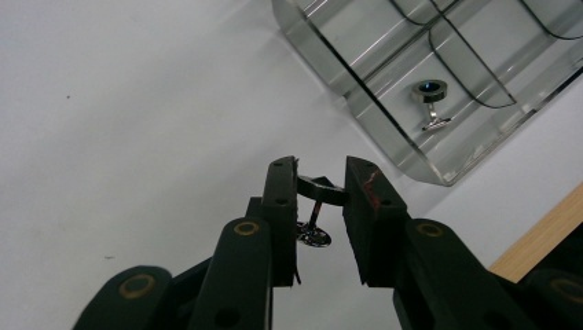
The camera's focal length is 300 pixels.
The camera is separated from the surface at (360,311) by 17.4 centimetres.
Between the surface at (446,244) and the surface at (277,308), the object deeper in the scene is the surface at (277,308).
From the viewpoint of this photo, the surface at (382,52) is 17.1 centimetres away.
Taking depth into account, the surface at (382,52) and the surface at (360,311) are 15.1 centimetres apart.
